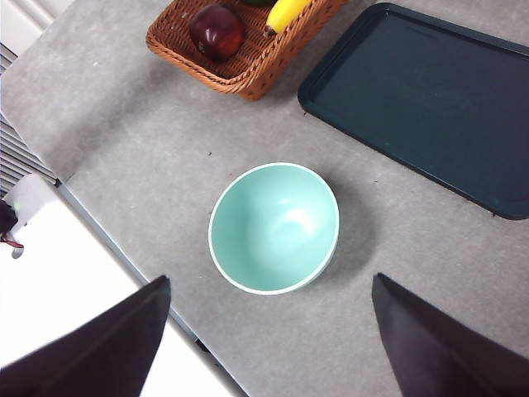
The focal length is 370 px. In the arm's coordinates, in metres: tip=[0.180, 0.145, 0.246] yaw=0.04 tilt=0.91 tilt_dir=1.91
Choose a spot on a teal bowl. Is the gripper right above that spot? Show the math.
Teal bowl: at (274, 222)
Going straight down, the gripper lands at: (365, 354)
Error right in the picture ≈ -0.077 m
Error up in the picture ≈ 0.124 m
Picture right, in the arm's axes = (cos(yaw), sin(yaw)) = (cos(0.04), sin(0.04)) = (0.999, 0.040)
Picture up, in the arm's axes = (-sin(yaw), cos(yaw)) = (-0.040, 0.999)
Move = error right · picture right + error up · picture up = -0.077 · (0.999, 0.040) + 0.124 · (-0.040, 0.999) = (-0.082, 0.121) m
Target = tip + move = (0.180, 0.145) + (-0.082, 0.121) = (0.098, 0.266) m
Length of the move = √((-0.082)² + 0.121²) = 0.146 m
Lined up (within 0.02 m)? 0.146 ≥ 0.02, so no
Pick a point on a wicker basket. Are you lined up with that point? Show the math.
Wicker basket: at (249, 74)
Going straight down, the gripper lands at: (365, 354)
Error right in the picture ≈ -0.082 m
Error up in the picture ≈ 0.268 m
Picture right, in the arm's axes = (cos(yaw), sin(yaw)) = (cos(0.04), sin(0.04)) = (0.999, 0.040)
Picture up, in the arm's axes = (-sin(yaw), cos(yaw)) = (-0.040, 0.999)
Move = error right · picture right + error up · picture up = -0.082 · (0.999, 0.040) + 0.268 · (-0.040, 0.999) = (-0.093, 0.264) m
Target = tip + move = (0.180, 0.145) + (-0.093, 0.264) = (0.087, 0.409) m
Length of the move = √((-0.093)² + 0.264²) = 0.280 m
Lined up (within 0.02 m)? 0.280 ≥ 0.02, so no
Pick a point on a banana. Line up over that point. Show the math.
Banana: at (274, 21)
Going straight down, the gripper lands at: (365, 354)
Error right in the picture ≈ -0.056 m
Error up in the picture ≈ 0.347 m
Picture right, in the arm's axes = (cos(yaw), sin(yaw)) = (cos(0.04), sin(0.04)) = (0.999, 0.040)
Picture up, in the arm's axes = (-sin(yaw), cos(yaw)) = (-0.040, 0.999)
Move = error right · picture right + error up · picture up = -0.056 · (0.999, 0.040) + 0.347 · (-0.040, 0.999) = (-0.070, 0.344) m
Target = tip + move = (0.180, 0.145) + (-0.070, 0.344) = (0.110, 0.489) m
Length of the move = √((-0.070)² + 0.344²) = 0.351 m
Lined up already (within 0.02 m)? 0.351 ≥ 0.02, so no
